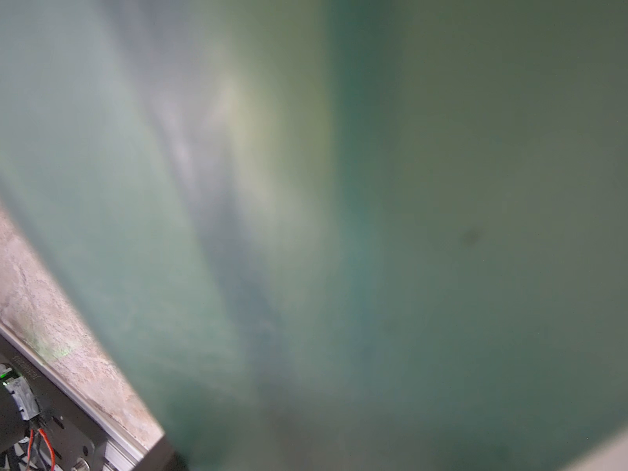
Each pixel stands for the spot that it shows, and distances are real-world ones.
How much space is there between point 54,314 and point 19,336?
0.071 m

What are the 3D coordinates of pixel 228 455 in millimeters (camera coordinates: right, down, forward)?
(-24, 57, 71)

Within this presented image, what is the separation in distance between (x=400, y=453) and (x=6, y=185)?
0.305 metres

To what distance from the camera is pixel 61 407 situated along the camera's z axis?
8.67 inches

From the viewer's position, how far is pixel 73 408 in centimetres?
22.0

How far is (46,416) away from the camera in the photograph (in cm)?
22.8

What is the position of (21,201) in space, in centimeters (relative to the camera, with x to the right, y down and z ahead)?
(-22.1, -2.4, 20.2)

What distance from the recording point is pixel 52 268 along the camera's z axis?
0.205 m

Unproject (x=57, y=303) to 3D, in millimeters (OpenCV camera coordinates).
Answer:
(-207, 52, 213)

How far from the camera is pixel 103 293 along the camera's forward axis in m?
0.188

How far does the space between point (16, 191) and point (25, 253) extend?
1.89 inches

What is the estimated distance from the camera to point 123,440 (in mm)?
210

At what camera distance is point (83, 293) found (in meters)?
0.196

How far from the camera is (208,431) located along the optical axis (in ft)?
0.250

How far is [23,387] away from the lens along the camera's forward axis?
0.227 m
